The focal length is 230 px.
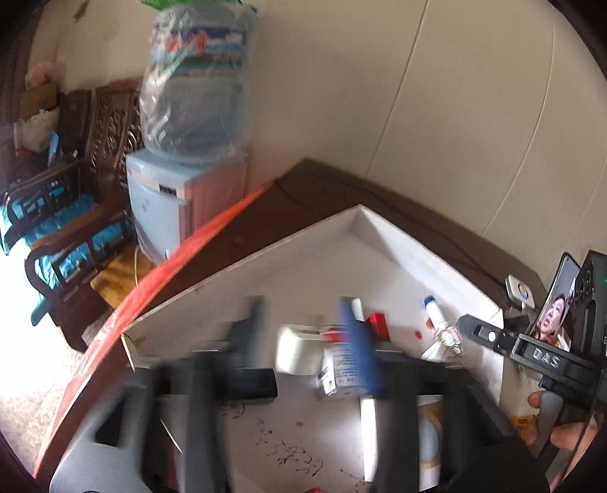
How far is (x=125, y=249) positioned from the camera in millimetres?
649

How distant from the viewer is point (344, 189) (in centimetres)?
44.4

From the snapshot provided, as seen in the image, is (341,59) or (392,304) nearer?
(392,304)

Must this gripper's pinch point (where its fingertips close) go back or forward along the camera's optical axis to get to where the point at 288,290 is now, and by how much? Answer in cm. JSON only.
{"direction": "forward", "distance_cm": 8.3}

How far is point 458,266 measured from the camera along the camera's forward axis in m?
0.340

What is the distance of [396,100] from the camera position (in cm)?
43.7

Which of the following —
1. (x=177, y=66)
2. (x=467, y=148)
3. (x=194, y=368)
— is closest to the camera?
(x=194, y=368)

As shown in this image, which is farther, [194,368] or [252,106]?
[252,106]

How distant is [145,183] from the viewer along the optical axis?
0.456 m

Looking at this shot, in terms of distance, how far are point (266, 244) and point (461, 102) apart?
1.830 feet

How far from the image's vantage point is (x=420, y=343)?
198mm

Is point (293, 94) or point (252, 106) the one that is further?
point (252, 106)

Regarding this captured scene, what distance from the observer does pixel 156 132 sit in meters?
0.383

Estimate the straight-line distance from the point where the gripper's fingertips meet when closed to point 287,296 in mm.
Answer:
78

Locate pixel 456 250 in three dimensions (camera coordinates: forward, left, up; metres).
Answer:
(0.384, -0.307, -0.004)

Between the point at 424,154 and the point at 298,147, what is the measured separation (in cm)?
32.7

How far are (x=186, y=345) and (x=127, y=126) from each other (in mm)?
892

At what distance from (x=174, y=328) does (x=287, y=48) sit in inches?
25.07

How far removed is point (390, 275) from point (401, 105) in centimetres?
42.8

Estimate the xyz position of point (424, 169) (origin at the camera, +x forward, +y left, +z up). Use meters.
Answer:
(0.505, -0.312, 0.198)

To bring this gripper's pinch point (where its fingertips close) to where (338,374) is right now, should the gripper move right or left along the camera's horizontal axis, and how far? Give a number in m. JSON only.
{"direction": "right", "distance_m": 0.023}

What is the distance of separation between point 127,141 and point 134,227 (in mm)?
334

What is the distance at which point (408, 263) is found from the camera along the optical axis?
0.283 meters

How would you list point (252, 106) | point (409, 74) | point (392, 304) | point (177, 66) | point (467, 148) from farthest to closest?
point (252, 106) → point (467, 148) → point (409, 74) → point (177, 66) → point (392, 304)

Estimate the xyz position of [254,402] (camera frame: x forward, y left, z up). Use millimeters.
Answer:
(126, 30, -100)

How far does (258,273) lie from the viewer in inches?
7.51

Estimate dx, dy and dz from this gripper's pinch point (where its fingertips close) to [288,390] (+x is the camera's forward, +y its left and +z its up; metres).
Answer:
(0.011, 0.008, -0.064)
